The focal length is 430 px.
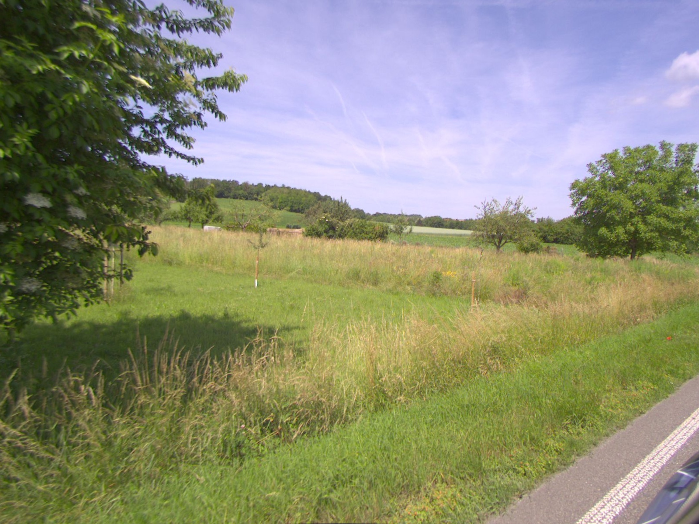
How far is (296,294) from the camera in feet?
48.8

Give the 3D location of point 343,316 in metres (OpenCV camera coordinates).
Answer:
(-0.18, 1.47, 12.17)

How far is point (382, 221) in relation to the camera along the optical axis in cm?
5222

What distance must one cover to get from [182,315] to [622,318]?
10809mm

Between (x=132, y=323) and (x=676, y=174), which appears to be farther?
(x=676, y=174)

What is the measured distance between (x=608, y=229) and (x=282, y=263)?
2524cm

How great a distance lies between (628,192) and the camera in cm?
3426

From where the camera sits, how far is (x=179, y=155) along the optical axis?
705 cm

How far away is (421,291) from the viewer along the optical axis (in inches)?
646

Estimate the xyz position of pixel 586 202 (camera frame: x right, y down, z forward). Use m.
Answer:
(18.97, -4.57, 35.12)

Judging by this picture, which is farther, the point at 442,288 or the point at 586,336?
the point at 442,288

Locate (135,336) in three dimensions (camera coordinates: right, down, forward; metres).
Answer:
(-4.71, 1.57, 9.45)

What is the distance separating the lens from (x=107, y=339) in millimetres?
9064

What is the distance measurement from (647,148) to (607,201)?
228 inches

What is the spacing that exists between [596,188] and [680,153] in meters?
6.07

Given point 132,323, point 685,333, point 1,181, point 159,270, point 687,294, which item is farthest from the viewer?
point 159,270

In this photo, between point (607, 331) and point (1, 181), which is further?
point (607, 331)

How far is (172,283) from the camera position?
54.8 ft

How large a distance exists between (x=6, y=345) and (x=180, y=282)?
8827 millimetres

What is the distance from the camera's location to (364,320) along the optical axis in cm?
1191

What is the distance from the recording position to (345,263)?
19604 mm

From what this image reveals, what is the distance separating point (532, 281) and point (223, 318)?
1053 cm

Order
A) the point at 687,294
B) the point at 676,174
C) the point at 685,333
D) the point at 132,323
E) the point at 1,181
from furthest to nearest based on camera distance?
1. the point at 676,174
2. the point at 687,294
3. the point at 132,323
4. the point at 685,333
5. the point at 1,181
